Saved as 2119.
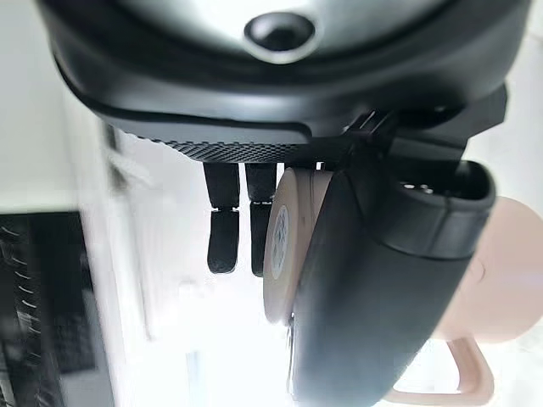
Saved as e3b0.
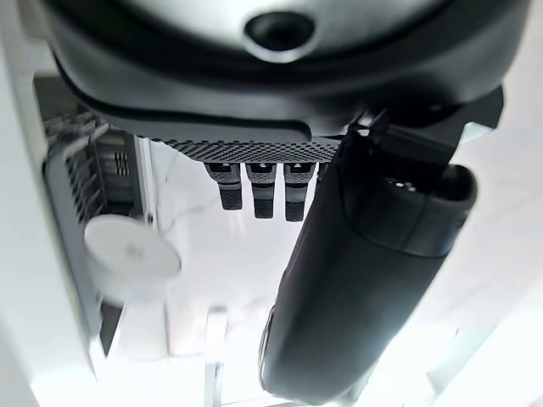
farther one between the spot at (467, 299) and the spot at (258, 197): spot at (467, 299)
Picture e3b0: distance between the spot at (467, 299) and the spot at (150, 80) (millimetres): 1457
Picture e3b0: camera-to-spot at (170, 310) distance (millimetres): 930
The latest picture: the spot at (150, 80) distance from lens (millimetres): 54
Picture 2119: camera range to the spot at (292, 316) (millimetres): 91
